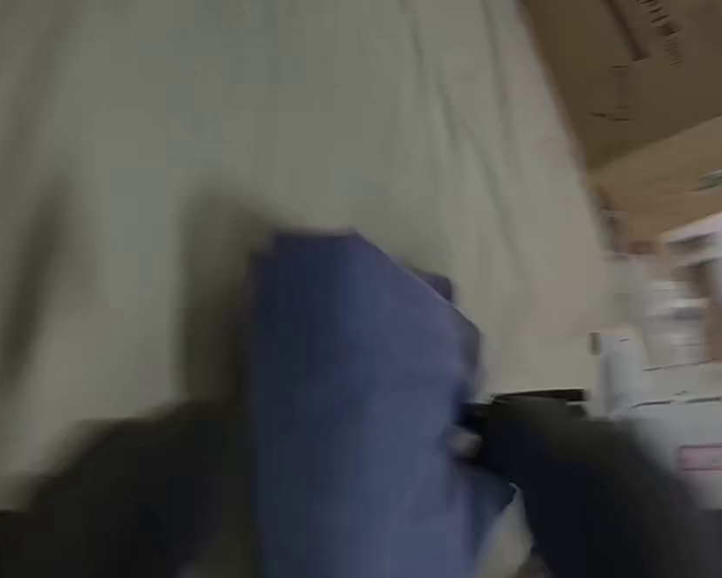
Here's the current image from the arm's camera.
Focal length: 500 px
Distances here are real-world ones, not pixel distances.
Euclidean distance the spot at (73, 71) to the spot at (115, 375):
12.7 cm
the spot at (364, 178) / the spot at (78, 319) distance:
20.8 cm
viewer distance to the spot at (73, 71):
17.5 cm
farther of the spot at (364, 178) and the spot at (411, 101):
The spot at (411, 101)
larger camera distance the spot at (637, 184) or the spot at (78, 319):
The spot at (637, 184)
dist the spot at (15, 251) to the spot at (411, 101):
34.2 cm
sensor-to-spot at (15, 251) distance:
14.6 cm
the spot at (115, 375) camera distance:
16.7 cm
